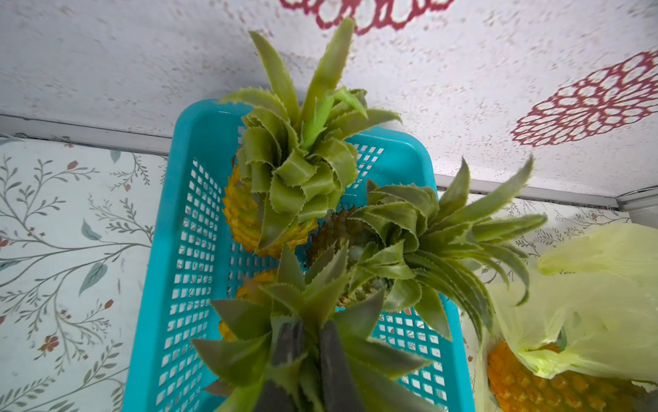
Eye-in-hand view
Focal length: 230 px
Looking at this photo, what's the depth of the surface at 529,96? Roughly is fine.
Answer:
about 10in
Check whether the surface at 119,355 lies at a greater depth than the surface at 149,114. Write 1 for yes and 0 for no.
Answer:
0
I want the one farther from the camera, the surface at 153,36 or the surface at 439,139.
Answer:
the surface at 439,139
Depth estimate for the surface at 507,44, please. Roughly is fine.
Answer:
about 8in
Checking: how far is the surface at 55,196 from my camera right now? Roughly is fine.
Answer:
about 10in
